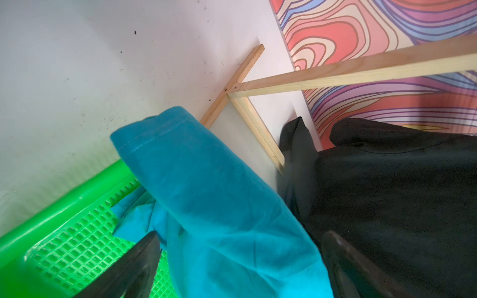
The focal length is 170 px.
Which direction and how far sideways to align the fingertips with the basket located at (62, 248), in inches? Reply in plain English.

Looks like 8.0 inches left.

What's the range from the camera to the basket located at (62, 248), in inches? Reply in plain English.

Close to 7.5 inches.

